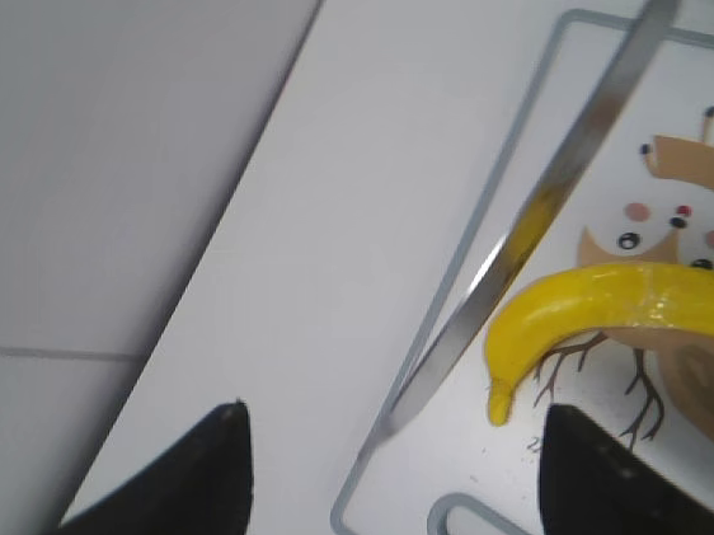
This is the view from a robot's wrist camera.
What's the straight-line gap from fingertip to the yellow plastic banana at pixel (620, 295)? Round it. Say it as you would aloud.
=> twenty-three centimetres
